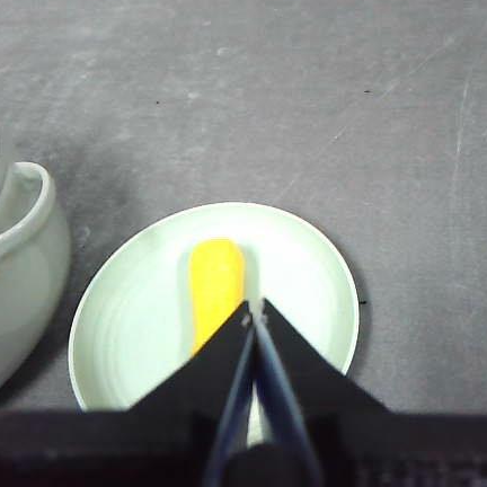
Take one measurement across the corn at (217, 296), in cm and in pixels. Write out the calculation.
Physical size ≈ 3.7 cm
Endpoints: (189, 296), (244, 296)
Size in the image = 244 − 189 = 55 px
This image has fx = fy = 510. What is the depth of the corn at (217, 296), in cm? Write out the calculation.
Distance = focal length × physical size ÷ size in the image = 510 × 3.7 ÷ 55 = 34.3 cm
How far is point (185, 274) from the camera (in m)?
0.40
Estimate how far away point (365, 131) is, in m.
0.48
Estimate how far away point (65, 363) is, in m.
0.37
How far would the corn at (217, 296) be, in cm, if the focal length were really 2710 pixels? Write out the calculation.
Distance = focal length × physical size ÷ size in the image = 2710 × 3.7 ÷ 55 = 182.3 cm
